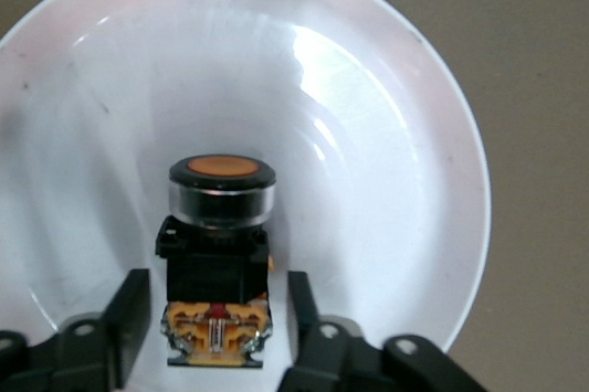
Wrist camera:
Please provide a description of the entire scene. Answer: A black push-button component with an orange top and a translucent orange lower section lies in a round, shiny white dish. Two black gripper fingers extend from the bottom edge of the photo on either side of it. A plain brownish-grey surface is visible beyond the rim of the dish.
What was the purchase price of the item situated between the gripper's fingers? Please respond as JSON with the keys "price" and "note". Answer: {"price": null, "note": "The price cannot be determined from the photo."}
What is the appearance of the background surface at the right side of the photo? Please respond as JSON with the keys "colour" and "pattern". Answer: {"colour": "brownish grey", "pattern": "plain"}
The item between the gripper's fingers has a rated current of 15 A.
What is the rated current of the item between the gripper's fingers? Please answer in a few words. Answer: 15 A
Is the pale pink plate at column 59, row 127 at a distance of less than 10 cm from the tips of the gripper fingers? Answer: Yes
